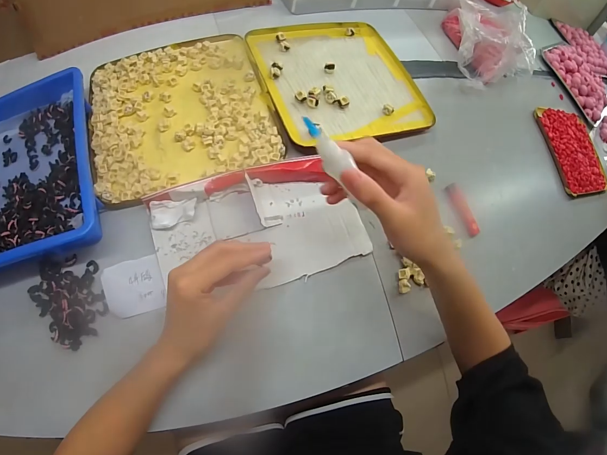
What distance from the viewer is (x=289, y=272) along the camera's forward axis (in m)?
0.364

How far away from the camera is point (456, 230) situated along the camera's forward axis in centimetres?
41.7

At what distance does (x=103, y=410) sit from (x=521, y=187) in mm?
655

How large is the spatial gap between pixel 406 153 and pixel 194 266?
335mm

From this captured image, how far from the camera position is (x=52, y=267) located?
30.3 centimetres

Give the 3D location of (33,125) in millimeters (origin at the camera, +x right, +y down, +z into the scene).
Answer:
(-368, -142, 335)

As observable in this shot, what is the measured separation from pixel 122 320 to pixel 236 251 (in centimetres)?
15.5

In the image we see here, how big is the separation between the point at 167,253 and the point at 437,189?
36.0 cm

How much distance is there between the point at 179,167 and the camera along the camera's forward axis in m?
0.374

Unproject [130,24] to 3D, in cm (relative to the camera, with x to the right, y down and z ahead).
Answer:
(-27.2, -33.7, 42.1)

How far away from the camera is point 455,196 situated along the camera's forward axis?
1.449ft

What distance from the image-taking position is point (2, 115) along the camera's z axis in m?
0.311

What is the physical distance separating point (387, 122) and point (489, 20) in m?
0.398

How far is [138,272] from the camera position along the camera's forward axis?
0.329 metres

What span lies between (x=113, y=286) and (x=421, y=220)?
0.308 m

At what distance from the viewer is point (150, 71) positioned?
397 millimetres

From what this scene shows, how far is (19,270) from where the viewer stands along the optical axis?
286mm

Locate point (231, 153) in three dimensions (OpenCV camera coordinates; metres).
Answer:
(-0.086, -0.089, 0.387)
